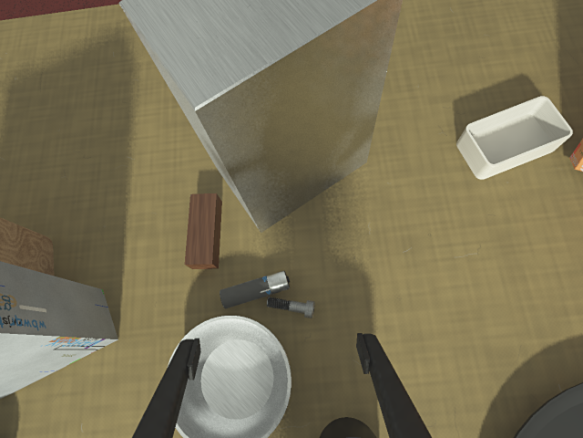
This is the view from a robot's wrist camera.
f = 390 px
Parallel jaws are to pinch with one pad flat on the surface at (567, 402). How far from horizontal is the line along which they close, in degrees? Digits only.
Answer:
64
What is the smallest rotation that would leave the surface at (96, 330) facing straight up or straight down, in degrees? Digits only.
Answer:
90
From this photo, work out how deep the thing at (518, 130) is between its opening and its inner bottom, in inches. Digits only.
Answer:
0.9
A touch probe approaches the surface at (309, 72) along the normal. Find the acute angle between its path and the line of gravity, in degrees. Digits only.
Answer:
90
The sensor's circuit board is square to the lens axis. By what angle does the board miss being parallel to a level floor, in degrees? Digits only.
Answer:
19
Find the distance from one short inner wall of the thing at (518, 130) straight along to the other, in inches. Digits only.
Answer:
2.6
